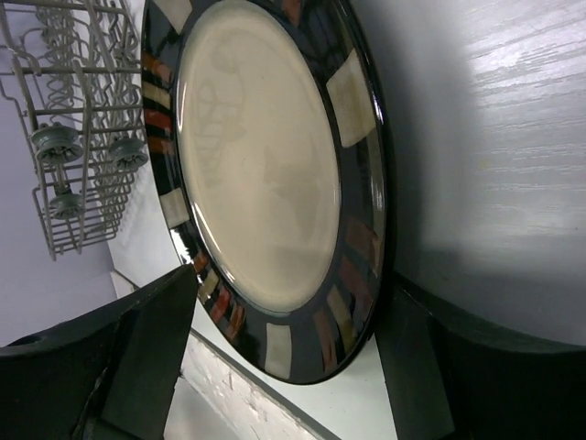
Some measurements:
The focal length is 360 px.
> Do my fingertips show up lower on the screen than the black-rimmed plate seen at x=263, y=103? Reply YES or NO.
YES.
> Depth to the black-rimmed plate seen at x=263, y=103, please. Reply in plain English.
It's 0.167 m away.
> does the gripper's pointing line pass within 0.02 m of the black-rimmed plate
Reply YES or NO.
NO
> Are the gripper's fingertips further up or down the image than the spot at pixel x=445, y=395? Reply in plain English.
In the image, the gripper's fingertips appear further up.
